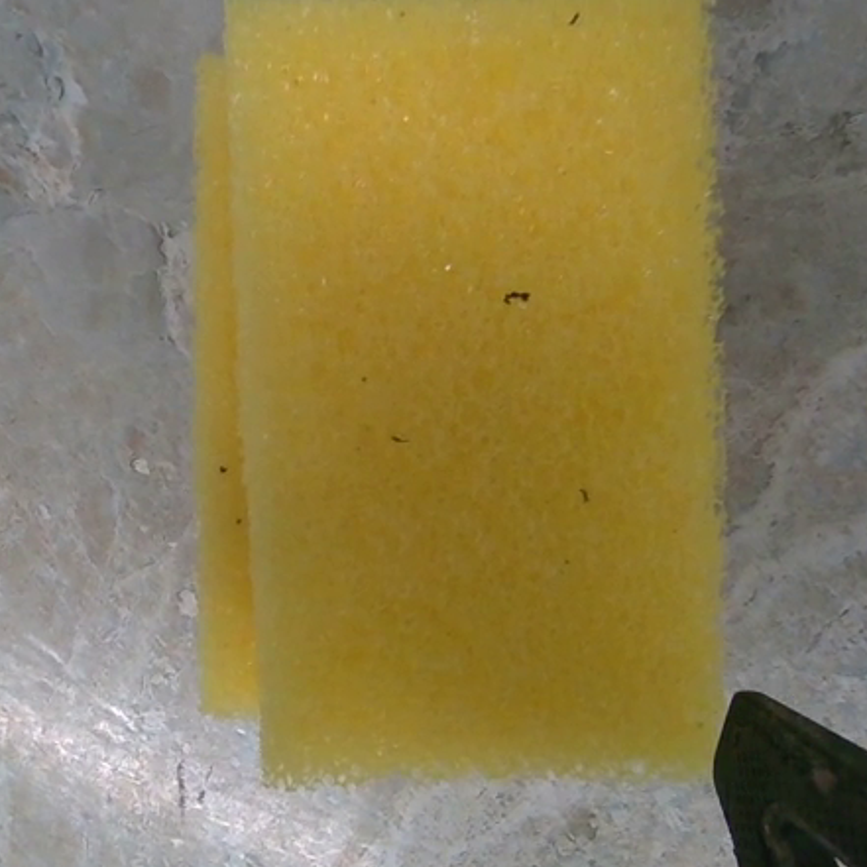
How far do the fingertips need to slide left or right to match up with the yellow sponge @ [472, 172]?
right 1.7 cm
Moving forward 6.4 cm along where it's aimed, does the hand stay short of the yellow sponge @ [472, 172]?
no
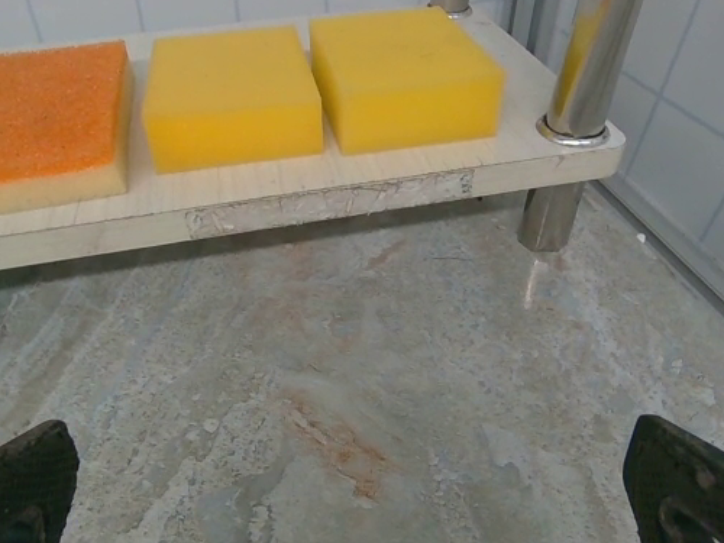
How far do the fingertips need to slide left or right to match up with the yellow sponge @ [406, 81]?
right 2.3 cm
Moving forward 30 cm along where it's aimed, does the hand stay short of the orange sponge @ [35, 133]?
no
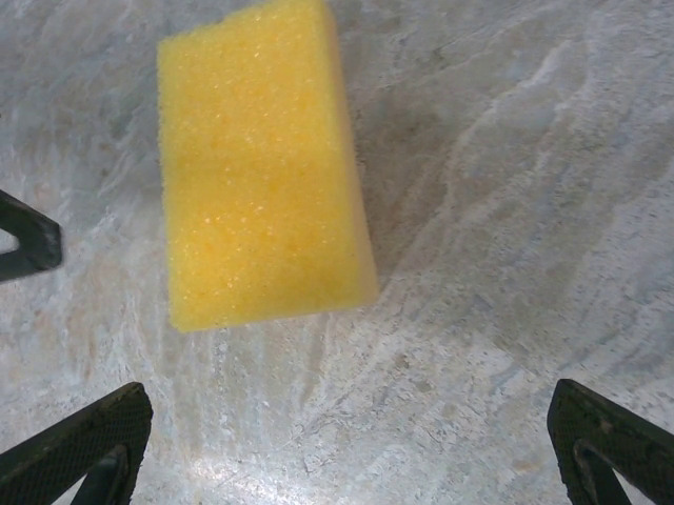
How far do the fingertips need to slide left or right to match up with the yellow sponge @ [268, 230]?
left 2.7 cm
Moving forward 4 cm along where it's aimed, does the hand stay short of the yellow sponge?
yes
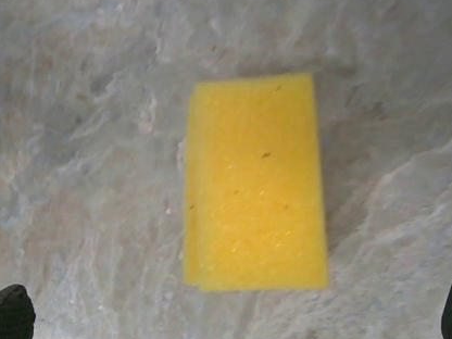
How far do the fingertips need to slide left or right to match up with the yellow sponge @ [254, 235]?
right 1.0 cm
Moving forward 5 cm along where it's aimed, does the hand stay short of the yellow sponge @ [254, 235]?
yes
